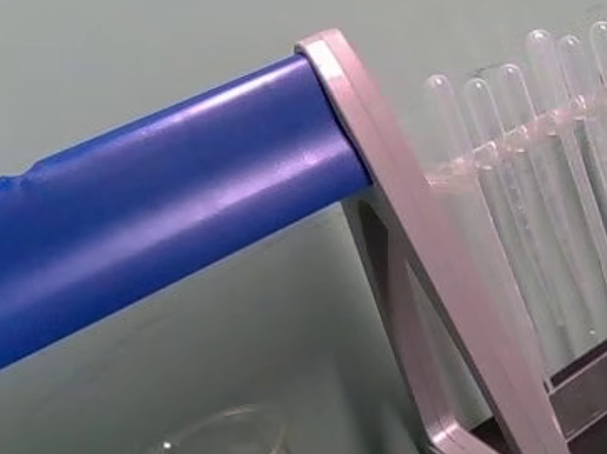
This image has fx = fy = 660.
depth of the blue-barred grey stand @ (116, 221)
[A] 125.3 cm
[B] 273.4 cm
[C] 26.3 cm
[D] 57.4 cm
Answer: C
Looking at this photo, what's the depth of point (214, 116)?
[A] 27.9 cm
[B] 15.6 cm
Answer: A
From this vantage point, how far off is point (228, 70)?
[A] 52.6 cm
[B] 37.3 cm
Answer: B
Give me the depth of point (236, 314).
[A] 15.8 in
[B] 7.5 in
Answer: A
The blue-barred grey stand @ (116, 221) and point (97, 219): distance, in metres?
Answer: 0.007 m
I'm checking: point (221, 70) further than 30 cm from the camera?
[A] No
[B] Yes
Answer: B
